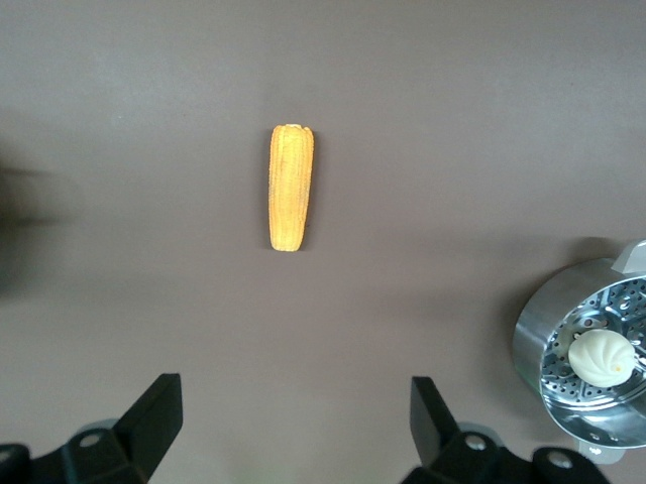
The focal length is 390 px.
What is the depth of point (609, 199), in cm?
50.6
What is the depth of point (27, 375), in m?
0.58
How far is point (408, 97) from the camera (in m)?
0.48
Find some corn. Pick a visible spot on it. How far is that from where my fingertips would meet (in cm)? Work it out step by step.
Where the fingertips would meet: at (299, 385), depth ≈ 16.4 cm
Corn: at (293, 141), depth ≈ 44.5 cm
Forward = object depth - fingertip depth = 44.5 - 16.4 = 28.1 cm
Right of the fingertips ≈ -2.6 cm
Down from the fingertips ≈ -17.6 cm
Total distance = √(forward² + right² + down²) = √(28.1² + (-2.6)² + (-17.6)²) = 33.3 cm
